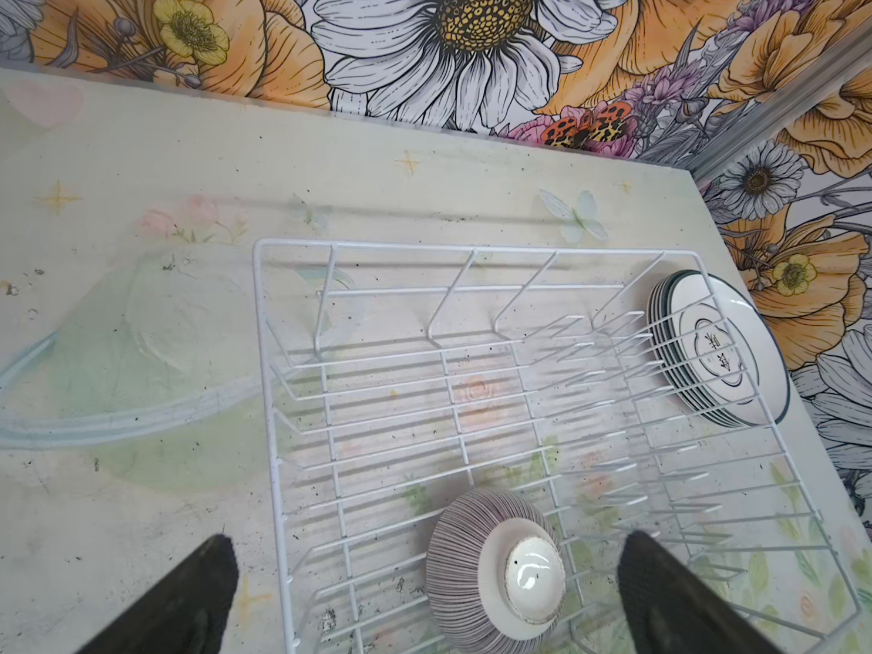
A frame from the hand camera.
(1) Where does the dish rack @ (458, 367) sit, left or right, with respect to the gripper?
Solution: right
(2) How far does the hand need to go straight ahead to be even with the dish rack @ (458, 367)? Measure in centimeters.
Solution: approx. 28.2 cm
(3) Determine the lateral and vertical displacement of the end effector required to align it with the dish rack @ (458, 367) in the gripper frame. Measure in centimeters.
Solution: right: 3.2 cm and down: 12.0 cm
